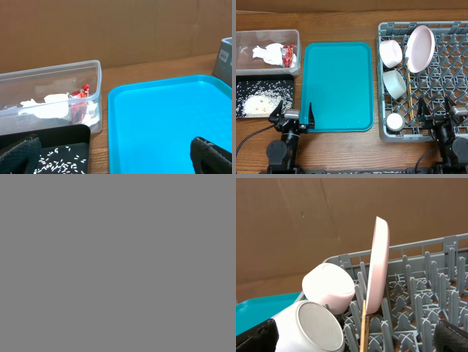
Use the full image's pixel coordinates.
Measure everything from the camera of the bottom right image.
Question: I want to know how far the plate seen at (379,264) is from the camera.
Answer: Maybe 23.2 cm.

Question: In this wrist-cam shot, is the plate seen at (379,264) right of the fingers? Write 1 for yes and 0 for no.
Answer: 1

